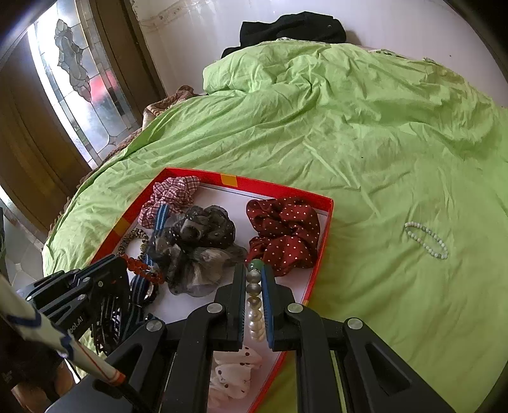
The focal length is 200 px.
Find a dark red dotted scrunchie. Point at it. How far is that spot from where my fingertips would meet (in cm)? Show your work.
Where the fingertips would meet: pixel (252, 272), depth ≈ 12.9 cm
Dark red dotted scrunchie: pixel (286, 224), depth ≈ 18.8 cm
Ahead = object depth - fingertip depth = 18.8 - 12.9 = 5.9 cm
Right of the fingertips ≈ 3.4 cm
Down from the fingertips ≈ -3.1 cm
Distance = sqrt(ahead^2 + right^2 + down^2) = sqrt(5.9^2 + 3.4^2 + (-3.1)^2) = 7.5 cm
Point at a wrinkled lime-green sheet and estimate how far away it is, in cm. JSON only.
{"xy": [396, 138], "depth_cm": 26.4}
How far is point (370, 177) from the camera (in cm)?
24.2
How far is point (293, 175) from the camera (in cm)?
27.1
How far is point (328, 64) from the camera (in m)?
0.304
